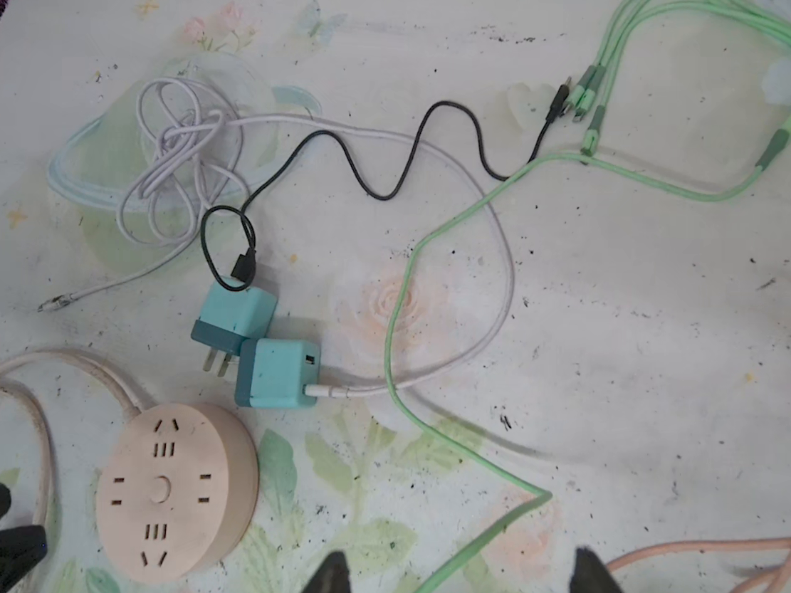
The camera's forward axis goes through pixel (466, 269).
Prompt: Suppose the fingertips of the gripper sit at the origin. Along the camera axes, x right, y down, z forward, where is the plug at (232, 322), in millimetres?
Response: [-149, -39, 222]

